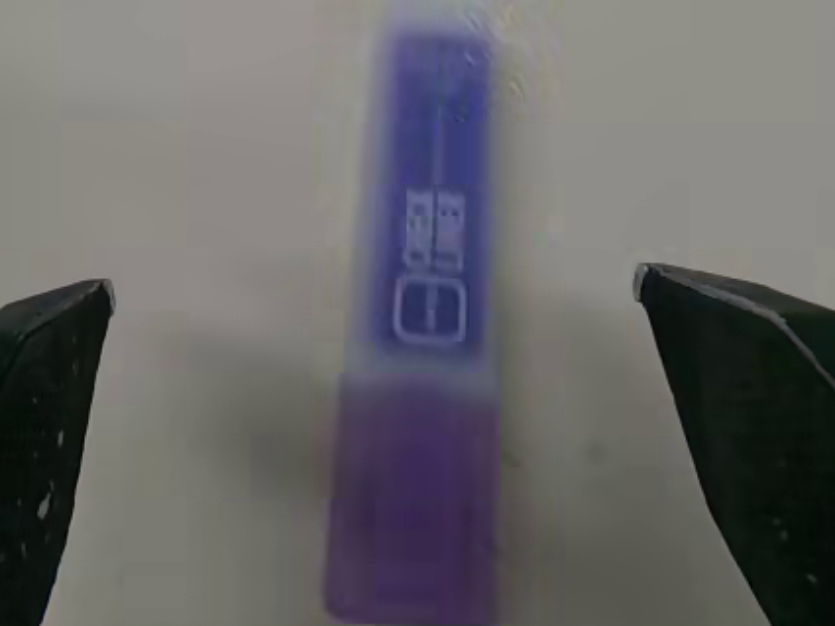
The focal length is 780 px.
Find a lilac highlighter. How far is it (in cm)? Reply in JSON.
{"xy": [429, 415], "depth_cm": 12.6}
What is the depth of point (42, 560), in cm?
7.5
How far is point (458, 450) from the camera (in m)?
0.12
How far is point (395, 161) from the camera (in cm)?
14.6
